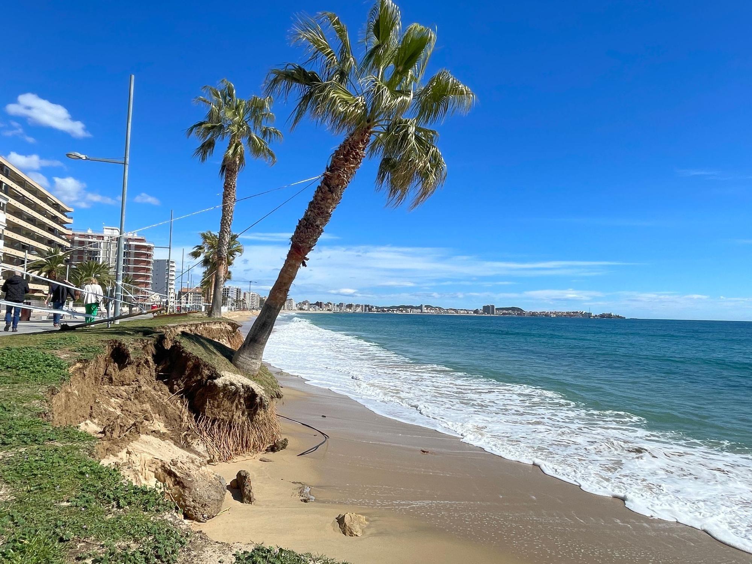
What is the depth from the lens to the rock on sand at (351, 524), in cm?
445.7
